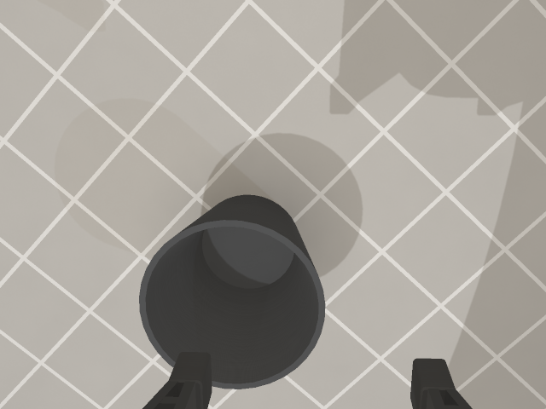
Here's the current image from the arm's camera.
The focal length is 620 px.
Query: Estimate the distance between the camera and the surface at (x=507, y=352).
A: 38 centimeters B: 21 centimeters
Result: A
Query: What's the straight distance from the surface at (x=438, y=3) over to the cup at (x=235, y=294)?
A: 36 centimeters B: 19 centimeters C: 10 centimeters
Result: B
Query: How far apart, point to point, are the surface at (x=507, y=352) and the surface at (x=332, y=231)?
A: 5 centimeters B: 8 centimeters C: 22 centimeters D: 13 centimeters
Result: D
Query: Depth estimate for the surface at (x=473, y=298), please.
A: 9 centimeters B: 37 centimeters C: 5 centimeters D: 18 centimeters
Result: B
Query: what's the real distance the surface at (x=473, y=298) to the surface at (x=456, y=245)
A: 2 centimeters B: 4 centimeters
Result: B
